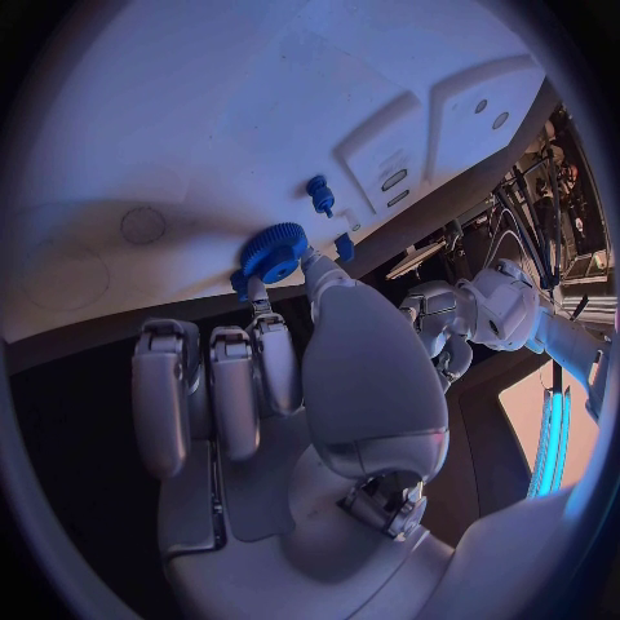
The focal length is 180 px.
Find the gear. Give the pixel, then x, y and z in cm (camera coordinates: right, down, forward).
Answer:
(271, 252), at (-2.7, -3.7, 13.6)

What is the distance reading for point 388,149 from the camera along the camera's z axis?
0.08m

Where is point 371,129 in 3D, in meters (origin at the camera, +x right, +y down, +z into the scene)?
(0.036, -0.079, 0.071)

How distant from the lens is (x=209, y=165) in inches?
2.33

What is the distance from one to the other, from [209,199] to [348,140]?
0.260 feet

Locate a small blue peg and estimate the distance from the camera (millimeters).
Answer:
[318, 194], 100 millimeters

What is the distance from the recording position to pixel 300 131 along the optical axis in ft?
0.21

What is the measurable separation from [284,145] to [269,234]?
0.200 feet

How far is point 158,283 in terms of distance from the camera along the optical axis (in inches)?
4.19

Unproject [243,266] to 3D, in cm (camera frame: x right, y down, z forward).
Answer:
(-5.0, -2.9, 13.5)

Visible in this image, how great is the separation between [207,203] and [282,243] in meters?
0.07

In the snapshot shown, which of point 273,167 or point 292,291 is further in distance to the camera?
point 292,291

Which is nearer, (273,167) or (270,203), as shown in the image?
(273,167)

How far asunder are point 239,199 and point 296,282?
0.21 metres

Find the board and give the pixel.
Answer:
[233,91]

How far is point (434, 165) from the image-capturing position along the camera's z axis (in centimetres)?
11.1

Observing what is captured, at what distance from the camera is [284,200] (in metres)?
0.11

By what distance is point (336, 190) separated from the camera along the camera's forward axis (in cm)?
11.9

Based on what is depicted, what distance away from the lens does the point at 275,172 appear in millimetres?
82
